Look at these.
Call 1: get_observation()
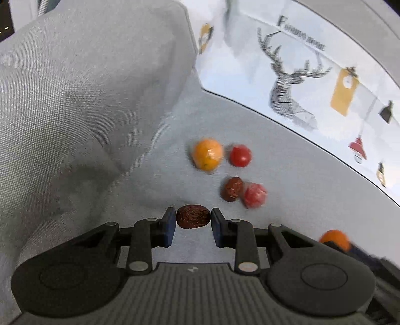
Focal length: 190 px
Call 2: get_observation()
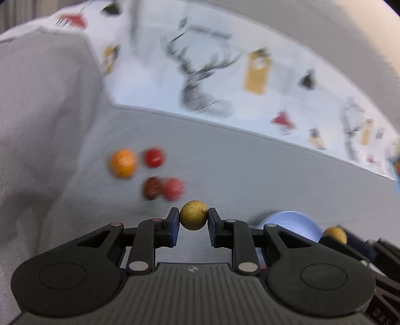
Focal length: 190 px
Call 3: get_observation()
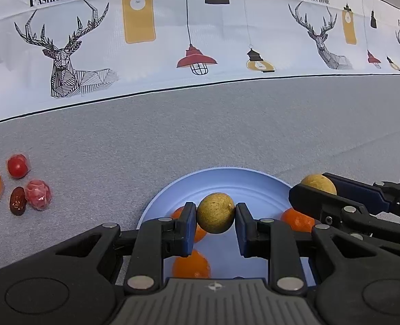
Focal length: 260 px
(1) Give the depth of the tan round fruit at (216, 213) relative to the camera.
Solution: Roughly 143mm from the viewpoint.
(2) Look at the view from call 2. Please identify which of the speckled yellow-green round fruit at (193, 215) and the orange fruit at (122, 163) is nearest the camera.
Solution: The closer one is the speckled yellow-green round fruit.
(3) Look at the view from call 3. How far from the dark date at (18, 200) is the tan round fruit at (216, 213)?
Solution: Around 230mm, point to point.
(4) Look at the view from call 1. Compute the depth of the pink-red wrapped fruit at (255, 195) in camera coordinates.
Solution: Roughly 214mm from the viewpoint.
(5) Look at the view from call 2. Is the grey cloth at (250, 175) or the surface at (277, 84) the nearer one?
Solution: The grey cloth at (250, 175) is the nearer one.
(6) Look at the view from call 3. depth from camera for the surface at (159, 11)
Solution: About 429mm from the camera.
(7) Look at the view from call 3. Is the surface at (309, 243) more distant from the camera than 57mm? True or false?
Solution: true
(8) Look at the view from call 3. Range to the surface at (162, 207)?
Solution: 251mm from the camera.
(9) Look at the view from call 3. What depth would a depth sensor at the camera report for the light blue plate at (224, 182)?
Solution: I'd say 285mm.
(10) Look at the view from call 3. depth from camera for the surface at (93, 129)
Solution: About 334mm from the camera.
